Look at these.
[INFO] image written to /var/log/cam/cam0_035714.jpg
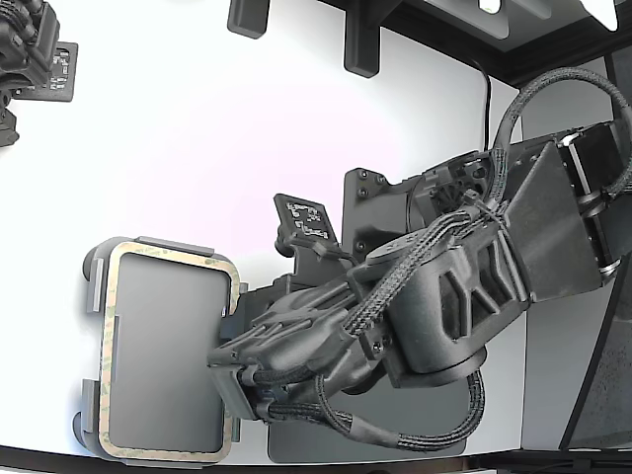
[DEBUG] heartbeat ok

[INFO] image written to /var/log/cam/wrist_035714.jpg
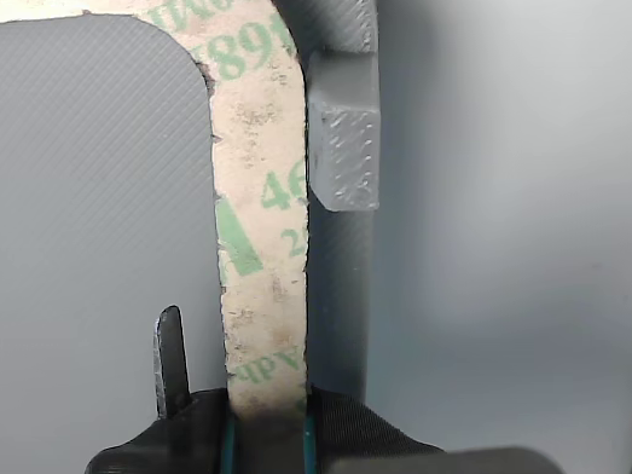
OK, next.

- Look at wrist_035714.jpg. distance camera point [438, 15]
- 150 mm
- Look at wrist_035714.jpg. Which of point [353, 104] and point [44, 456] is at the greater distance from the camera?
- point [44, 456]
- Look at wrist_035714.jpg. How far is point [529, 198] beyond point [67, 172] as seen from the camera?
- 46 mm
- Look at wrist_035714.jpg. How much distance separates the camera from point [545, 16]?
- 148 mm
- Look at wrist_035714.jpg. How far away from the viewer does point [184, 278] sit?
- 130 mm
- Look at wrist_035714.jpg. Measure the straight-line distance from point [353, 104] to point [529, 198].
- 87 mm
